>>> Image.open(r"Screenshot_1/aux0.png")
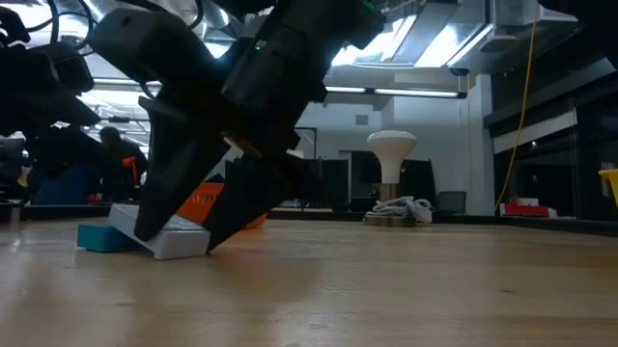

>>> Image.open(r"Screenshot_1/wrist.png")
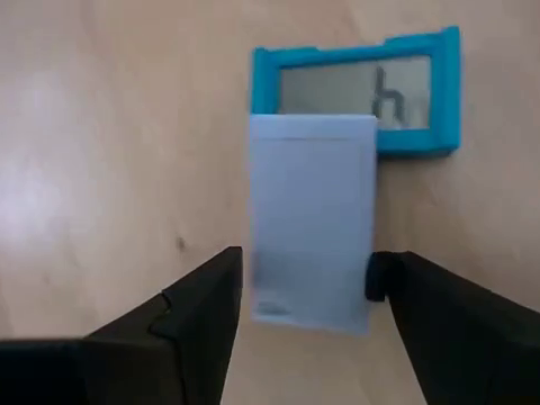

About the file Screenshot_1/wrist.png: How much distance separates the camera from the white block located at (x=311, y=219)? 104 mm.
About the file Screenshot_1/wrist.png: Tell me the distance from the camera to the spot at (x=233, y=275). 91 mm.
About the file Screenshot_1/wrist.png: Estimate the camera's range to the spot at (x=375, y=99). 109 mm.
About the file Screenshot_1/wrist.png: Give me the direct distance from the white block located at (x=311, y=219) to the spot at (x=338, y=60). 51 mm.
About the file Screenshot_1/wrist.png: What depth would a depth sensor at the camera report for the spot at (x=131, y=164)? 151 mm.
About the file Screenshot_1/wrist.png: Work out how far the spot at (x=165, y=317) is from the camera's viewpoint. 65 mm.
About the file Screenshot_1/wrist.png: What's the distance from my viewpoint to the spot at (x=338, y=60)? 112 mm.
